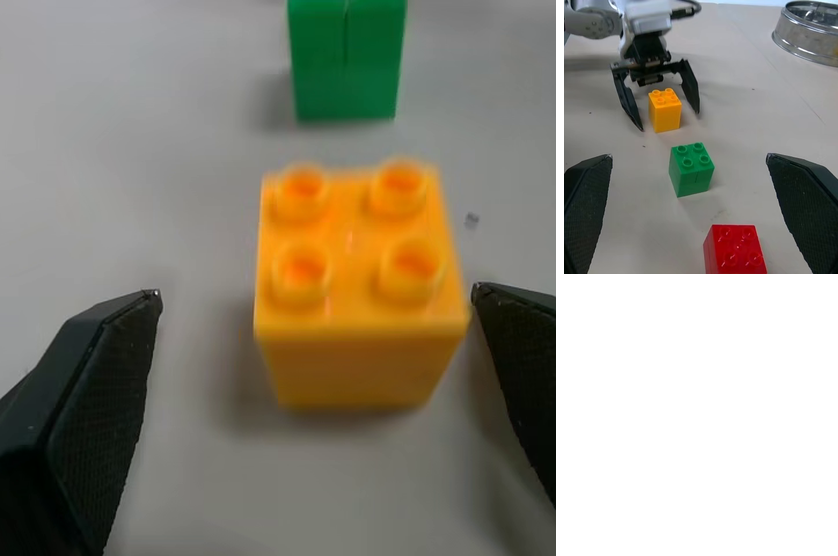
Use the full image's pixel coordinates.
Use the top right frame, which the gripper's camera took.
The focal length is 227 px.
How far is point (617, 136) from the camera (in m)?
0.250
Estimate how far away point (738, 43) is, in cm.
47.2
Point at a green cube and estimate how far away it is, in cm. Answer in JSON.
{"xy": [691, 168], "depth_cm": 18.3}
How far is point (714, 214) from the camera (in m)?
0.194
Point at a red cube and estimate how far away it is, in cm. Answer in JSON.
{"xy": [734, 250], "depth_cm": 13.9}
